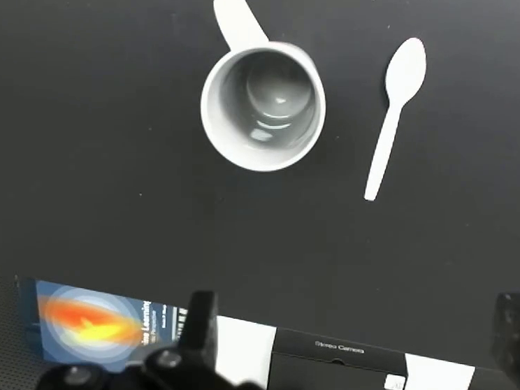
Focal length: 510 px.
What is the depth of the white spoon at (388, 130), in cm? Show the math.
Real size ≈ 14.7 cm
Endpoints: (369, 199), (415, 38)
Apparent size = √((415 - 369)² + (199 - 38)²) = 167 px
Distance from the camera = focal length · real size / apparent size = 510 · 14.7 / 167 = 44.9 cm
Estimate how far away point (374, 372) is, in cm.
75.2
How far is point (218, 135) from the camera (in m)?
0.36
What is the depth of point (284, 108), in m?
0.47
